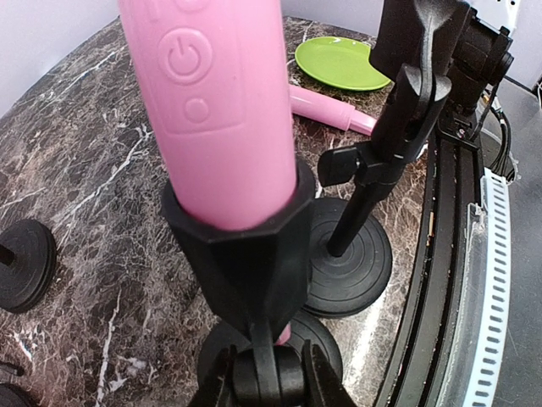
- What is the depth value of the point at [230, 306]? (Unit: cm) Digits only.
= 7.5
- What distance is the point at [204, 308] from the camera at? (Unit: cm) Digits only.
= 23.2
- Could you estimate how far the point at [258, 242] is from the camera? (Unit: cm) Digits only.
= 6.2
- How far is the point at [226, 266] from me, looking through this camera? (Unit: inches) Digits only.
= 2.6
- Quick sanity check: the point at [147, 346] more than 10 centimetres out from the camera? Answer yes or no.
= Yes
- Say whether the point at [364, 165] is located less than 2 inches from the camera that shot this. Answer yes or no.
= No
